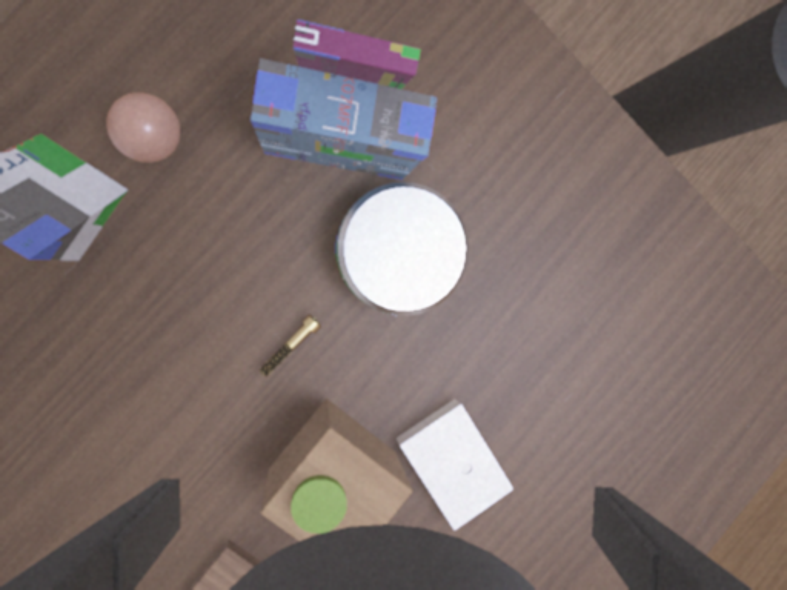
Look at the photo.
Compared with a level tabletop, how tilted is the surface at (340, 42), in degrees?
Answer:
about 10°
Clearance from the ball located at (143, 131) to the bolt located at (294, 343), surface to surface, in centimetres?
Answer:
about 13.1cm
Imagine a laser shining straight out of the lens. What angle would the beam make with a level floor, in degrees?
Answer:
about 80°
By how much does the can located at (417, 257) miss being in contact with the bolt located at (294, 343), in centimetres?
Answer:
about 3.0cm
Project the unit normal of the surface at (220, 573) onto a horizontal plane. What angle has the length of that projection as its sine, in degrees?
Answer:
about 1°
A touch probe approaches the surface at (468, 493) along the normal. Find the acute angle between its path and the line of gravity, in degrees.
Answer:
about 0°
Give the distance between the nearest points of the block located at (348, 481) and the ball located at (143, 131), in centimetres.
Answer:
about 18.6cm
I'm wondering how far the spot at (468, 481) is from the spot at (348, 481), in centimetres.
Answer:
about 10.4cm
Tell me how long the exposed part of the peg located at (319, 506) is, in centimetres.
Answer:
about 0.7cm
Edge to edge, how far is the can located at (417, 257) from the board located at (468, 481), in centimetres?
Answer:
about 7.2cm
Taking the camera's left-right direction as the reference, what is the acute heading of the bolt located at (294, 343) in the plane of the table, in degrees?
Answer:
about 45°
